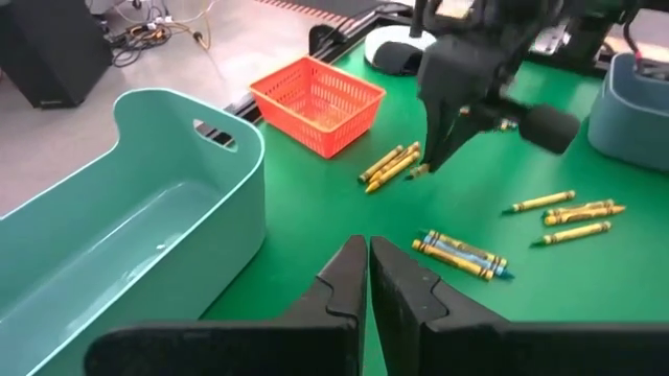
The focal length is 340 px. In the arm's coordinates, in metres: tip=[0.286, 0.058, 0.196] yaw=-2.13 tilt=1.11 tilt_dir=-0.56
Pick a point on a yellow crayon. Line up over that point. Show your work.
Yellow crayon: at (463, 264)
Spot straight below the gripper: below the picture
Error right in the picture ~ 0.111 m
Error up in the picture ~ 0.112 m
Picture right, in the arm's axes = (cos(yaw), sin(yaw)) = (cos(-2.13), sin(-2.13)) = (-0.531, -0.848)
Picture up, in the arm's axes = (-sin(yaw), cos(yaw)) = (0.848, -0.531)
Move = error right * picture right + error up * picture up = 0.111 * (-0.531, -0.848) + 0.112 * (0.848, -0.531) = (0.036, -0.154) m
New position = tip + move = (0.286, 0.058) + (0.036, -0.154) = (0.322, -0.096) m
Distance to move = sqrt(0.036**2 + (-0.154)**2) = 0.158 m
Lined up before moving (within 0.02 m)? 0.158 >= 0.02, so no
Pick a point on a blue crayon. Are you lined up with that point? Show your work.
Blue crayon: at (431, 240)
Spot straight below the gripper: below the picture
Error right in the picture ~ 0.085 m
Error up in the picture ~ 0.139 m
Picture right, in the arm's axes = (cos(yaw), sin(yaw)) = (cos(-2.13), sin(-2.13)) = (-0.531, -0.848)
Picture up, in the arm's axes = (-sin(yaw), cos(yaw)) = (0.848, -0.531)
Move = error right * picture right + error up * picture up = 0.085 * (-0.531, -0.848) + 0.139 * (0.848, -0.531) = (0.073, -0.146) m
New position = tip + move = (0.286, 0.058) + (0.073, -0.146) = (0.359, -0.088) m
Distance to move = sqrt(0.073**2 + (-0.146)**2) = 0.163 m
Lined up (within 0.02 m)? 0.163 >= 0.02, so no
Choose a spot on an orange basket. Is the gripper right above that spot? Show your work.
Orange basket: at (319, 103)
Spot straight below the gripper: below the picture
Error right in the picture ~ -0.038 m
Error up in the picture ~ 0.382 m
Picture right, in the arm's axes = (cos(yaw), sin(yaw)) = (cos(-2.13), sin(-2.13)) = (-0.531, -0.848)
Picture up, in the arm's axes = (-sin(yaw), cos(yaw)) = (0.848, -0.531)
Move = error right * picture right + error up * picture up = -0.038 * (-0.531, -0.848) + 0.382 * (0.848, -0.531) = (0.344, -0.171) m
New position = tip + move = (0.286, 0.058) + (0.344, -0.171) = (0.630, -0.113) m
Distance to move = sqrt(0.344**2 + (-0.171)**2) = 0.384 m
Lined up (within 0.02 m)? 0.384 >= 0.02, so no
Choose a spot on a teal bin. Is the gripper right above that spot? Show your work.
Teal bin: at (129, 244)
Spot straight below the gripper: below the picture
Error right in the picture ~ -0.225 m
Error up in the picture ~ 0.137 m
Picture right, in the arm's axes = (cos(yaw), sin(yaw)) = (cos(-2.13), sin(-2.13)) = (-0.531, -0.848)
Picture up, in the arm's axes = (-sin(yaw), cos(yaw)) = (0.848, -0.531)
Move = error right * picture right + error up * picture up = -0.225 * (-0.531, -0.848) + 0.137 * (0.848, -0.531) = (0.236, 0.118) m
New position = tip + move = (0.286, 0.058) + (0.236, 0.118) = (0.522, 0.176) m
Distance to move = sqrt(0.236**2 + 0.118**2) = 0.264 m
Lined up (within 0.02 m)? 0.264 >= 0.02, so no
